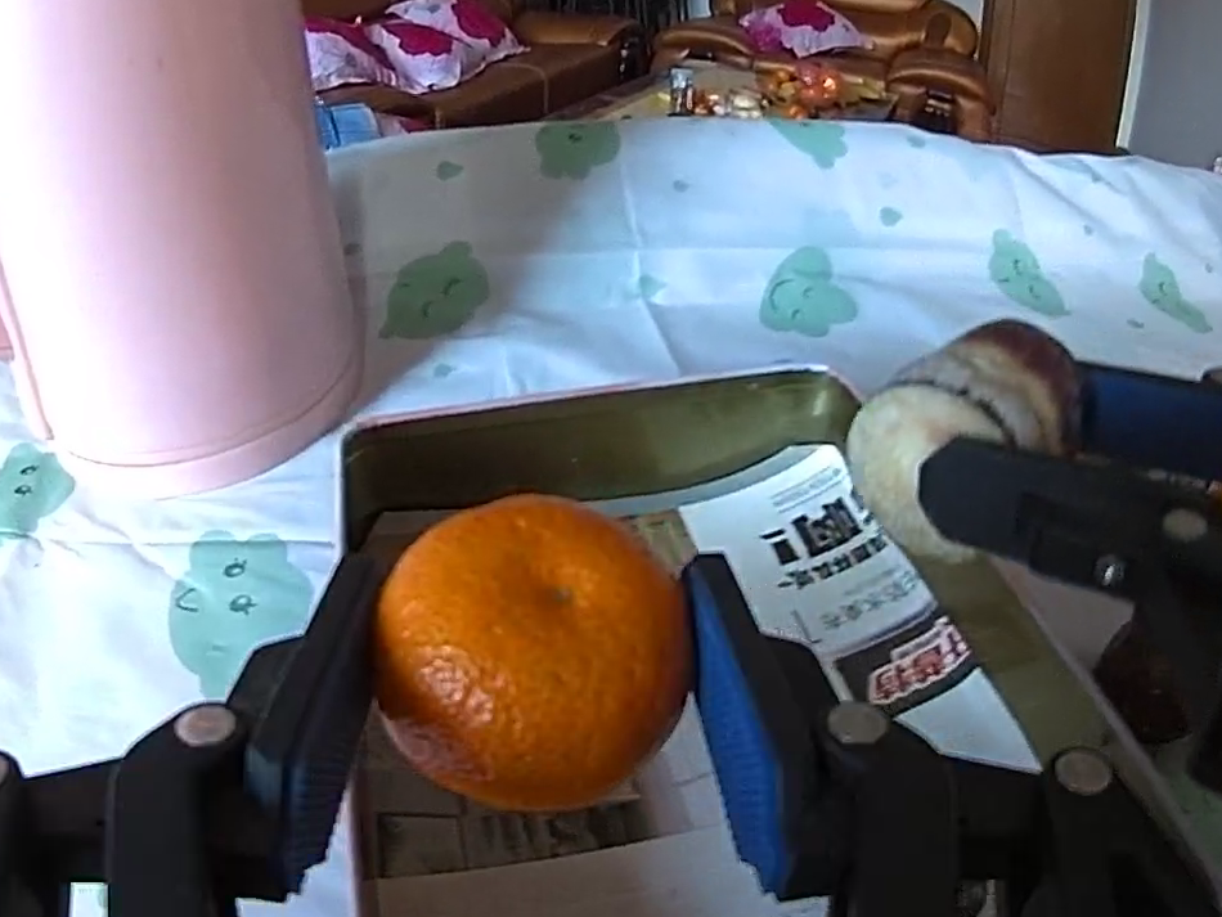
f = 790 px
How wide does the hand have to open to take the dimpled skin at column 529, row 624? Somewhere near 1.6 inches.
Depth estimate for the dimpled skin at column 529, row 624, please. Depth: 3.8 inches.
